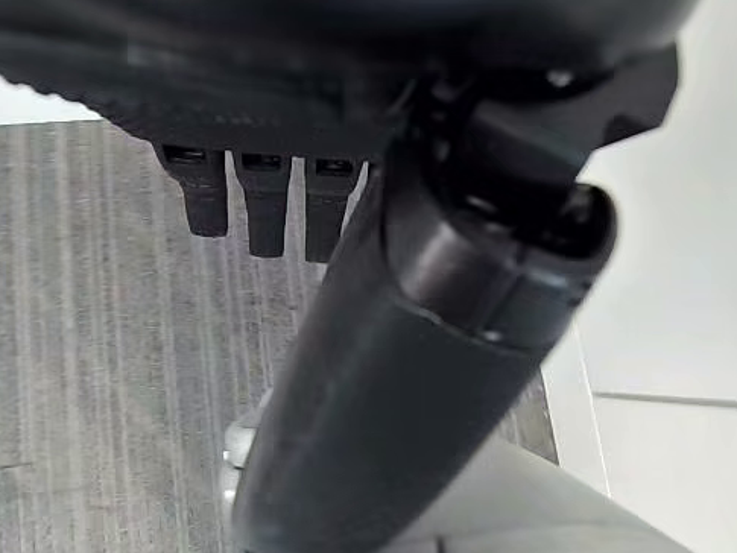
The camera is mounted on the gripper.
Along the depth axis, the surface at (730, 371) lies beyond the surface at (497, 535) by 11 in.
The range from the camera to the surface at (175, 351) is 21 in.
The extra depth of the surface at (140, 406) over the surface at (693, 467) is 4 in.
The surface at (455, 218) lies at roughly 2 in from the camera.
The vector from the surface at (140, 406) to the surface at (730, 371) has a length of 22 in.
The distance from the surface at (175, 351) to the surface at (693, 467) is 21 in.
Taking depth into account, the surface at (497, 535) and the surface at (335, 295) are 3 in apart.
